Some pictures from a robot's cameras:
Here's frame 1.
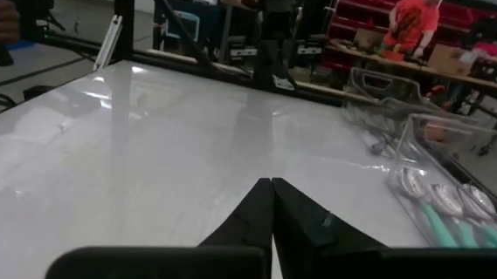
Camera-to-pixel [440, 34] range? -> 360.1cm
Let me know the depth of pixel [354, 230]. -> 6.6cm
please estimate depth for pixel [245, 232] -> 6.3cm
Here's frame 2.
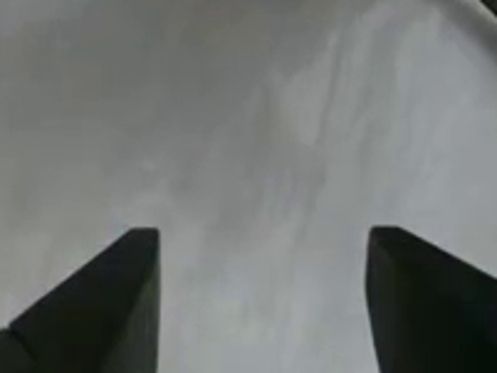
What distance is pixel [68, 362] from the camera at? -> 6.8cm
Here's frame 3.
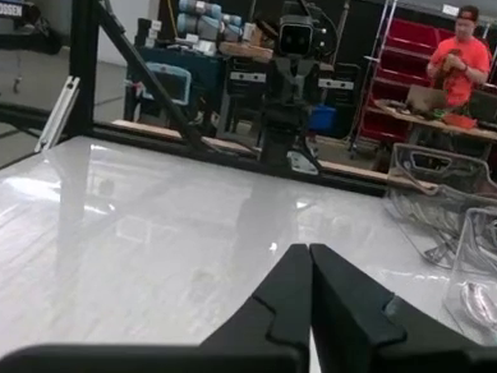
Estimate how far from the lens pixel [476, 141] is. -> 283.0cm
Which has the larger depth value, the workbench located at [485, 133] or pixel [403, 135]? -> pixel [403, 135]
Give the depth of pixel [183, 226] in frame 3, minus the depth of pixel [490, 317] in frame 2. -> 42.0cm
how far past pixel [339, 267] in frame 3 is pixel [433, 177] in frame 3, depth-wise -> 59.3cm
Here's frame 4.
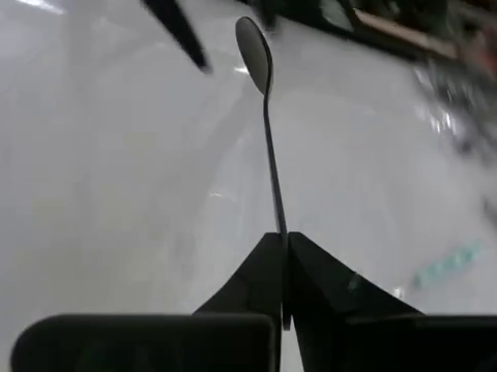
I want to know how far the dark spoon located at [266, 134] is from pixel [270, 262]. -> 25.4cm
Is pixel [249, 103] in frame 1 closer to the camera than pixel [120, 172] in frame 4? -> no
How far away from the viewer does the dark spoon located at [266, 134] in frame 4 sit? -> 32.4cm
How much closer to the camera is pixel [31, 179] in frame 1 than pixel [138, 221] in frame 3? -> 20.6cm
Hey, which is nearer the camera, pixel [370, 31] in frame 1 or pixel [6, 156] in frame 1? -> pixel [6, 156] in frame 1
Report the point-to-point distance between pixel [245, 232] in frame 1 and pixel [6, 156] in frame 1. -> 36.2cm
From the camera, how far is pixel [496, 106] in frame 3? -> 295.3cm
